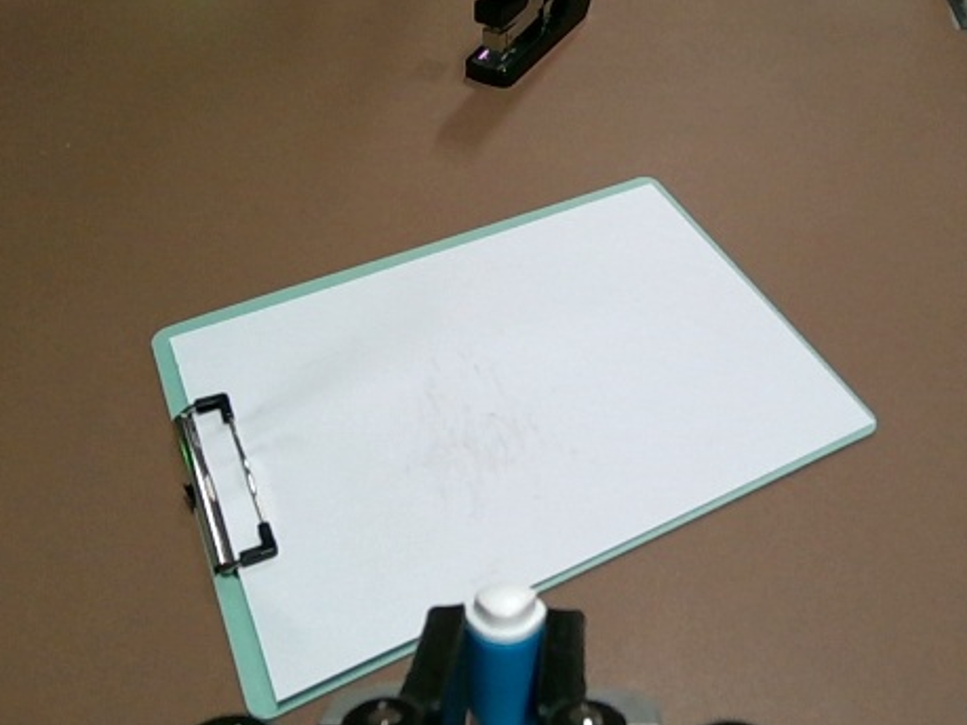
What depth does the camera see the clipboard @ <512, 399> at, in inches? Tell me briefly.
From where the picture was taken, the clipboard @ <512, 399> is about 15.9 inches away.
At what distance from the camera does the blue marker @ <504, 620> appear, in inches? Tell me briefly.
The depth of the blue marker @ <504, 620> is 5.9 inches.
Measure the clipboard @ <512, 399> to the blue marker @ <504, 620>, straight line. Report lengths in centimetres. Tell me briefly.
Taking depth into account, the clipboard @ <512, 399> and the blue marker @ <504, 620> are 25.7 centimetres apart.
